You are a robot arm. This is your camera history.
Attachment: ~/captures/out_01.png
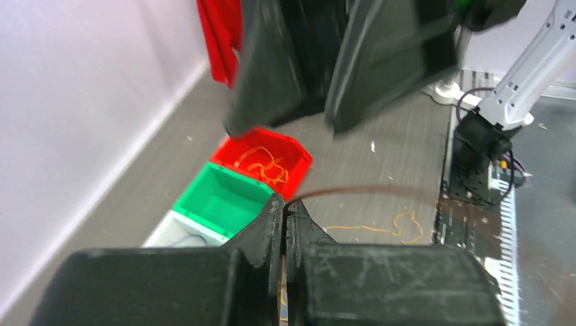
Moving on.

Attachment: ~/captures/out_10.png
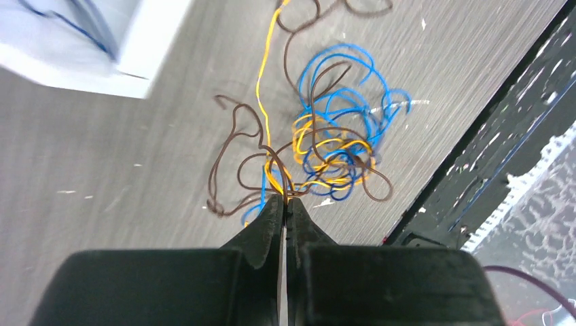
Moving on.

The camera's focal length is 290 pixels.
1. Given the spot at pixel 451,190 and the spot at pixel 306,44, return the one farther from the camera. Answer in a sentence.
Between the spot at pixel 306,44 and the spot at pixel 451,190, the one that lies farther from the camera is the spot at pixel 451,190.
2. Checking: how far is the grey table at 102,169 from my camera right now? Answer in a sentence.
The image puts the grey table at 102,169 at a depth of 0.256 m.
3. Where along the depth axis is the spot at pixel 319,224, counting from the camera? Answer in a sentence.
The camera sees the spot at pixel 319,224 at a depth of 0.332 m.
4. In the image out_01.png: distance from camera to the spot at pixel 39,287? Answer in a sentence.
The image puts the spot at pixel 39,287 at a depth of 0.571 m.
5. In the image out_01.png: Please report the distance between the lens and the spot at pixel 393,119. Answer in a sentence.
Measured from the camera, the spot at pixel 393,119 is 0.719 m away.
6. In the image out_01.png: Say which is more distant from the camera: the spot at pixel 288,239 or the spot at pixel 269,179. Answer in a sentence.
When the spot at pixel 288,239 and the spot at pixel 269,179 are compared by camera distance, the farther is the spot at pixel 269,179.
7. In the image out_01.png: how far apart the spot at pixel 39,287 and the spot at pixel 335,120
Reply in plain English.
Straight-line distance, the spot at pixel 39,287 to the spot at pixel 335,120: 0.731 m.
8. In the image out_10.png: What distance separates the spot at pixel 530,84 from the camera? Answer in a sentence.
The spot at pixel 530,84 is at a depth of 0.300 m.
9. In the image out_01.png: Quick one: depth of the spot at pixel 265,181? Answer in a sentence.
The camera is separated from the spot at pixel 265,181 by 0.580 m.
